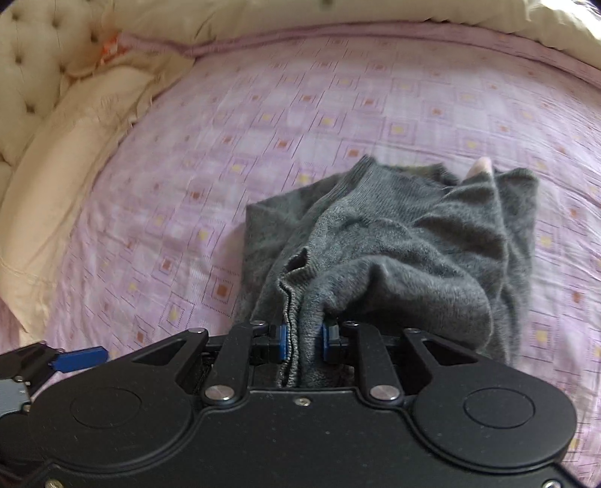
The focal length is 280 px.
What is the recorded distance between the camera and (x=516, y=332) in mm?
128

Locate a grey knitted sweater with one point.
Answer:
(394, 240)

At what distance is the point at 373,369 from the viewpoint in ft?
0.220

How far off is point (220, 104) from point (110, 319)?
34.6cm

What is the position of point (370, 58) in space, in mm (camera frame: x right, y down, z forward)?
(99, -281, 345)

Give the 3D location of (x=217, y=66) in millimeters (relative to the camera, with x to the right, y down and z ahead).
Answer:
(-172, -355, 455)

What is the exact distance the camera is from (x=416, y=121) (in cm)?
27.4

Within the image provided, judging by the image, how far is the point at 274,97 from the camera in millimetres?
352

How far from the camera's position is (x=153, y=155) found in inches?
14.92

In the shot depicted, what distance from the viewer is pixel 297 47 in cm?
40.5

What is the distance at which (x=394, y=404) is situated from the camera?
5.3 cm

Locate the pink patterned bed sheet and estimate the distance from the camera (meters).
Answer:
[262, 124], 0.332 meters

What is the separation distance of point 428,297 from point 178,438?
10.7 centimetres

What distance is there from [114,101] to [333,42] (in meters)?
0.459

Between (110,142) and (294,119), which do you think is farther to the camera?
(110,142)

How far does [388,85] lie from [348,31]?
181 mm

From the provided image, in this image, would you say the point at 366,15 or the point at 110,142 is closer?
the point at 366,15

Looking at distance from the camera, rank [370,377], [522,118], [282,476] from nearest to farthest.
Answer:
[282,476] → [370,377] → [522,118]

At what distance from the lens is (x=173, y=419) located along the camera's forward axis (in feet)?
0.147

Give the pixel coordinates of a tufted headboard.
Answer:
(33,60)
